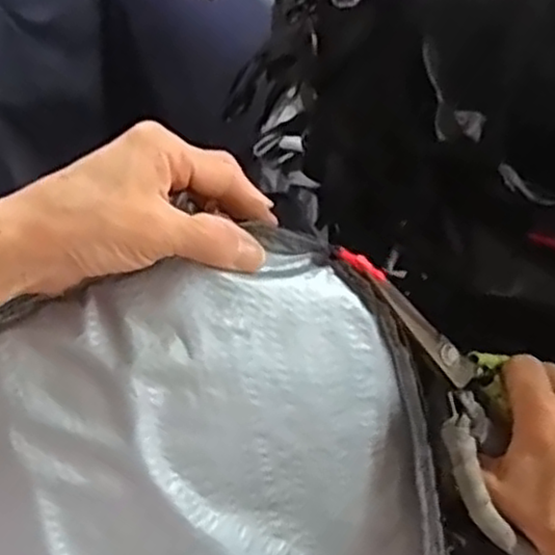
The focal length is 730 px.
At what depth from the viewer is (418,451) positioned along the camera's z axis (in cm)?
39.8

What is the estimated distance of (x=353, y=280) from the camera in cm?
37.5

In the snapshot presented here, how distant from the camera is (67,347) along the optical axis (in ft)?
1.107

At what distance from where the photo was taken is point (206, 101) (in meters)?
1.208

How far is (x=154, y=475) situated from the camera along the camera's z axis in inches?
13.09

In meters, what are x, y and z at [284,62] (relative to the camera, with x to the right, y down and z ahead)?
(0.004, -0.222, 0.840)

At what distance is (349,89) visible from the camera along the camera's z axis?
2.043 ft

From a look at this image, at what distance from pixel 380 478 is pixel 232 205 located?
166 millimetres

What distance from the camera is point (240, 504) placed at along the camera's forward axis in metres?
0.358

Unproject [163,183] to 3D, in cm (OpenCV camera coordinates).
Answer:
(-5.2, -4.0, 33.9)

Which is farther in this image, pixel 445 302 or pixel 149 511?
pixel 445 302

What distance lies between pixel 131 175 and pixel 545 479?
244 mm

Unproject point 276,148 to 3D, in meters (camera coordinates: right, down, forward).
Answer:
(-0.003, -0.132, 0.823)

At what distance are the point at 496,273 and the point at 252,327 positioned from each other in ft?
0.985

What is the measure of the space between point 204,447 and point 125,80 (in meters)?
1.055

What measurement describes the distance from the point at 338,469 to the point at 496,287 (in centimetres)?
27.0

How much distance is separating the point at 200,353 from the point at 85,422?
0.062 metres

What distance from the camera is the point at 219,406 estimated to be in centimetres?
34.4

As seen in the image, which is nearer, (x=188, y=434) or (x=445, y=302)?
(x=188, y=434)

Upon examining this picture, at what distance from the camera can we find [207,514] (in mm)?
344
